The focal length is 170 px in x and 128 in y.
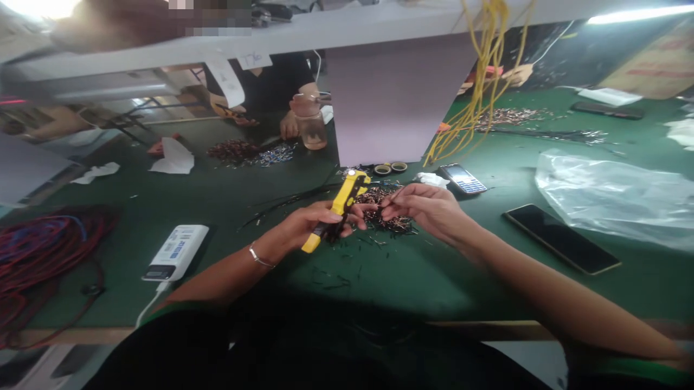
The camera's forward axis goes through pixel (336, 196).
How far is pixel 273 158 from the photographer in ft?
1.89

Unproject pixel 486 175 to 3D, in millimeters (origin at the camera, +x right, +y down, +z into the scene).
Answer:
(401, -76, 459)

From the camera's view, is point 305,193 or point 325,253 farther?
point 305,193

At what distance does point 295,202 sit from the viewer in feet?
1.47

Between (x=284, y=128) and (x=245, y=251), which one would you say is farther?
(x=284, y=128)

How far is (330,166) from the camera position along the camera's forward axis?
0.52m

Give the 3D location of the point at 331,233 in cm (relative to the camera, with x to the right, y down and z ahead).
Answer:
(-0.9, 8.3, 29.7)

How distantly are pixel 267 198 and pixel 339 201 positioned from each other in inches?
11.81

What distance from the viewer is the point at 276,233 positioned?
0.26 metres

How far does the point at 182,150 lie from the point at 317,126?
20.56 inches

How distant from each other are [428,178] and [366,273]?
0.33m

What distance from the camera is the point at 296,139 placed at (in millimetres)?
636

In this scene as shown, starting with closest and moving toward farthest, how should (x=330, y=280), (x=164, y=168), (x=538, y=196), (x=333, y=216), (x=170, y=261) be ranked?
(x=333, y=216)
(x=330, y=280)
(x=170, y=261)
(x=538, y=196)
(x=164, y=168)

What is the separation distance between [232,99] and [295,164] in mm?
341

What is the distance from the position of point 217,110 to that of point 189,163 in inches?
10.16

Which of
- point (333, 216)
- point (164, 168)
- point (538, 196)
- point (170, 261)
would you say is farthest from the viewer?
point (164, 168)

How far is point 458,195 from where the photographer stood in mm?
423

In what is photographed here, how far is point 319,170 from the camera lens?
51.3 centimetres

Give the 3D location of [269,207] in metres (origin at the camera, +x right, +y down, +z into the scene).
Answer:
(-0.176, 0.036, 0.450)

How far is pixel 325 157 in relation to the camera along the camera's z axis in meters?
0.55

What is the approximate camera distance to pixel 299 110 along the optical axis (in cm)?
44.6

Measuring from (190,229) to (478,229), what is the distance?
558mm

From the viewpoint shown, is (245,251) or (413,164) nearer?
(245,251)
